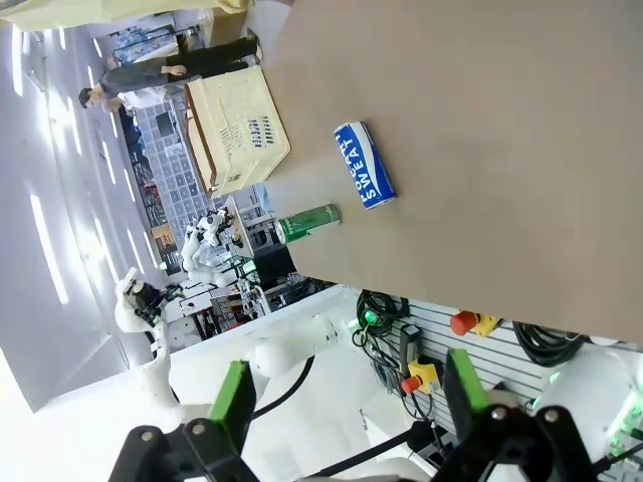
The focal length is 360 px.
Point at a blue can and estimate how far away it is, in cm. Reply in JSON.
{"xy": [364, 164], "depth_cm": 51.1}
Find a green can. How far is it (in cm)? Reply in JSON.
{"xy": [306, 221], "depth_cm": 72.0}
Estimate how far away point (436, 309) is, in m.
0.762
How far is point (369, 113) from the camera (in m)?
0.511
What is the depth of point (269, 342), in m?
1.000
